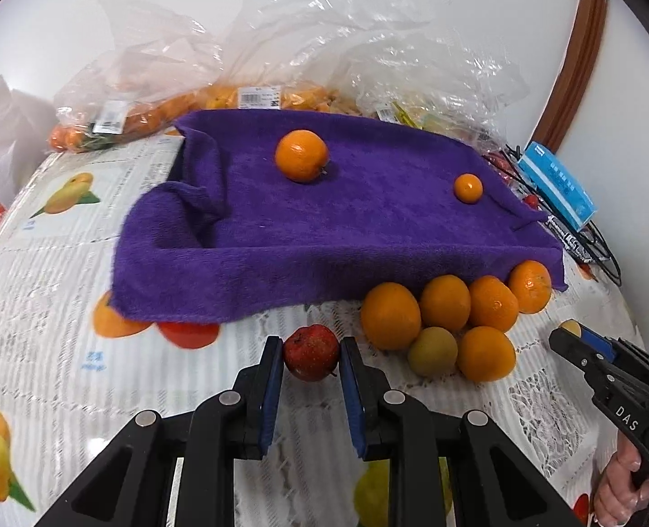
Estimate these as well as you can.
**Question:** Find which of the purple towel near x=338, y=232 and the barcode labels near x=259, y=97 lies farther from the camera.
**Answer:** Farther: the barcode labels

**Question:** The purple towel near x=338, y=232 is how far from the small red fruit near x=312, y=352 (m)? No need to be exact.
**Answer:** It comes to 0.11 m.

**Question:** The small red fruit near x=312, y=352 — depth (m)? No need to be exact.
**Answer:** Close to 0.10 m.

**Question:** Need to know if pixel x=299, y=470 is further from the camera than pixel x=355, y=181. Yes or no?
**Answer:** no

**Question:** Work out how far pixel x=94, y=160 is from the camera's viewpoint. I need it in m. No need to be exact.
**Answer:** Looks like 0.21 m.

**Question:** farther from camera: pixel x=319, y=208 than pixel x=219, y=207? Yes or no?
**Answer:** yes

**Question:** What's the camera's distance to pixel x=483, y=270 (m)? No need to be exact.
**Answer:** 0.17 m from the camera.

